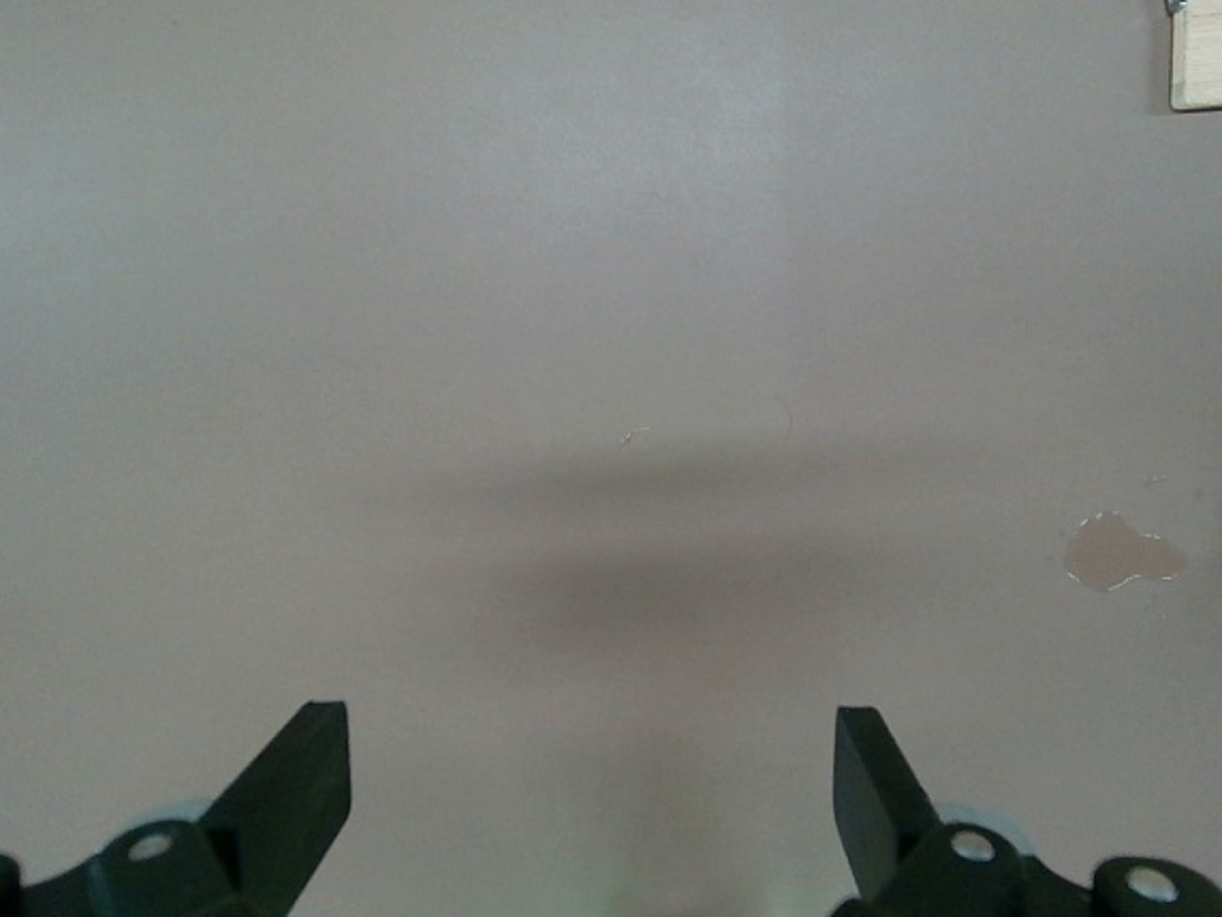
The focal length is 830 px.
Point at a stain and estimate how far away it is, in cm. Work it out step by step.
Position in the image: (1107, 554)
Opposite edges: (1074, 534), (1154, 578)
Size in pixels = sqrt((1154 - 1074)^2 + (578 - 534)^2) = 91 px
True size: about 6.8 cm
Depth = focal length * true size / size in pixels = 830 * 6.8 / 91 = 62.0 cm
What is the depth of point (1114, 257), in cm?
56.1
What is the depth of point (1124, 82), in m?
0.54
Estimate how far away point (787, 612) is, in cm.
61.4
